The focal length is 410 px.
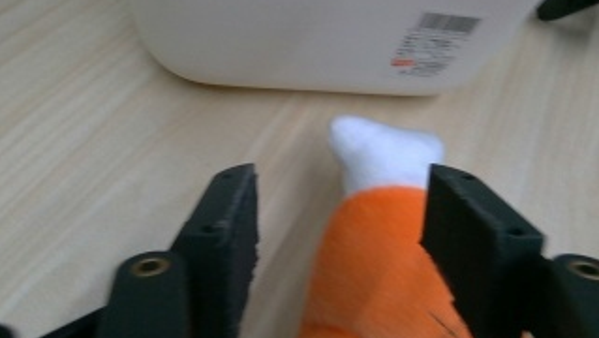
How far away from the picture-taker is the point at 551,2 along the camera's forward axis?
24.8 cm

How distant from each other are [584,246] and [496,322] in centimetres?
15.7

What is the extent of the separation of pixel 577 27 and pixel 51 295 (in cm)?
33.1

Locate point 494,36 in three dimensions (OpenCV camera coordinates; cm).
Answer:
(8.1, -5.5, 16.8)

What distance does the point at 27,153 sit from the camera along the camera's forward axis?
6.68 inches

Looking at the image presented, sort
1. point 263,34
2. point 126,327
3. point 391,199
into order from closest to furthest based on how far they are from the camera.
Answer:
point 126,327, point 391,199, point 263,34

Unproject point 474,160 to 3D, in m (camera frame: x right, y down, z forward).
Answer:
(0.088, -0.004, 0.205)

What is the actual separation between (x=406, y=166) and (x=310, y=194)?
0.048m

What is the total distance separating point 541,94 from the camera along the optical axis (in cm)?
23.3

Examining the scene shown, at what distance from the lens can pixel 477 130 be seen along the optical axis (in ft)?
0.701

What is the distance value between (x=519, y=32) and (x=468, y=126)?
0.296ft

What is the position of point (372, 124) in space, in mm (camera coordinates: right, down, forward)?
(29, -17, 161)

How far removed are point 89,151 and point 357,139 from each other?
11.3 centimetres

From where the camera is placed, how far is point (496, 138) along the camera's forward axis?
21.4 cm

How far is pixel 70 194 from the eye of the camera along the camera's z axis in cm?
16.5

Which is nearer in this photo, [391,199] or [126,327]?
[126,327]

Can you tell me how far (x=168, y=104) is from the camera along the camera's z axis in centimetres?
19.1

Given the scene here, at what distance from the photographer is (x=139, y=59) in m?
0.199

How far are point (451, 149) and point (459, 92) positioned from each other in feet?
0.125

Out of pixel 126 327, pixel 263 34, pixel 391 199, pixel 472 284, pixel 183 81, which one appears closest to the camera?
pixel 126 327

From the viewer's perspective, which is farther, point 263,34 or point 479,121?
point 479,121

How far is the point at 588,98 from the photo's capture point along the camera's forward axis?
239mm

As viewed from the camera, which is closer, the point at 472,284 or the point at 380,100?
the point at 472,284
